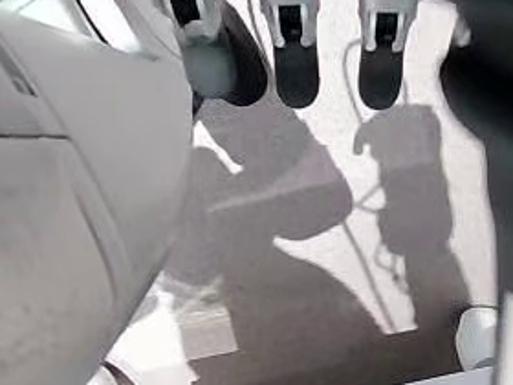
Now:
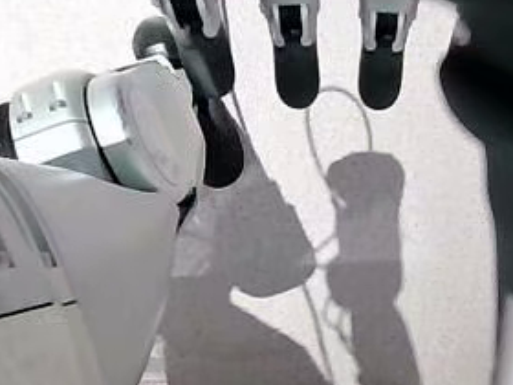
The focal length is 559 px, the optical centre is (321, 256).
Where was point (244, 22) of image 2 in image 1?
out of view
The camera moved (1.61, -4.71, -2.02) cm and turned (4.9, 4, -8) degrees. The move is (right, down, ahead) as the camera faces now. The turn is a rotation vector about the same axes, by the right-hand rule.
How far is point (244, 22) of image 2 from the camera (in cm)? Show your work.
In image 1: out of view, so can't triangulate
Depth ≈ 64.9 cm
